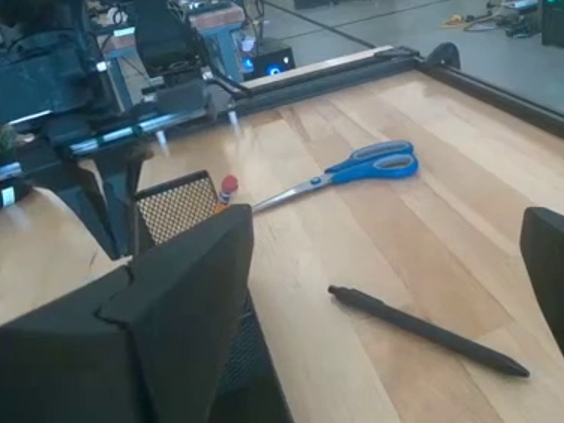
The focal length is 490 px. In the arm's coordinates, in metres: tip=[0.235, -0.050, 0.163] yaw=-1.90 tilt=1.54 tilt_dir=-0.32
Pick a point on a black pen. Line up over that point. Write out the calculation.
Black pen: pixel (351, 296)
Where the gripper would land: below the image
Gap right in the image ≈ -0.041 m
Gap up in the image ≈ 0.189 m
Image right, in the arm's axes = (cos(yaw), sin(yaw)) = (cos(-1.90), sin(-1.90)) = (-0.323, -0.946)
Image up, in the arm's axes = (-sin(yaw), cos(yaw)) = (0.946, -0.323)
Move = gap right * image right + gap up * image up = -0.041 * (-0.323, -0.946) + 0.189 * (0.946, -0.323) = (0.192, -0.022) m
Target = tip + move = (0.235, -0.050) + (0.192, -0.022) = (0.427, -0.072) m
Distance to move = sqrt(0.192^2 + (-0.022)^2) = 0.193 m
Lined up before moving (within 0.02 m)? 0.193 >= 0.02, so no
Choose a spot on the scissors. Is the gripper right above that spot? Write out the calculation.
Scissors: pixel (381, 161)
Where the gripper would land: below the image
Gap right in the image ≈ -0.007 m
Gap up in the image ≈ 0.382 m
Image right, in the arm's axes = (cos(yaw), sin(yaw)) = (cos(-1.90), sin(-1.90)) = (-0.323, -0.946)
Image up, in the arm's axes = (-sin(yaw), cos(yaw)) = (0.946, -0.323)
Move = gap right * image right + gap up * image up = -0.007 * (-0.323, -0.946) + 0.382 * (0.946, -0.323) = (0.364, -0.117) m
Target = tip + move = (0.235, -0.050) + (0.364, -0.117) = (0.599, -0.167) m
Distance to move = sqrt(0.364^2 + (-0.117)^2) = 0.382 m
Lined up (within 0.02 m)? 0.382 >= 0.02, so no
